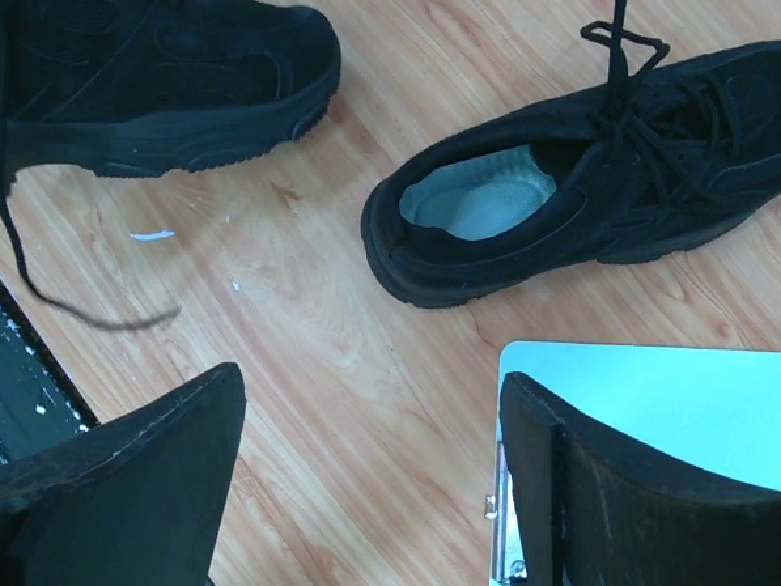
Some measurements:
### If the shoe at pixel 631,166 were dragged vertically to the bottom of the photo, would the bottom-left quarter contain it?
No.

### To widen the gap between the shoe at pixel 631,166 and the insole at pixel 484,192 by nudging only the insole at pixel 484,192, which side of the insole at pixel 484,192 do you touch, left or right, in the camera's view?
Right.

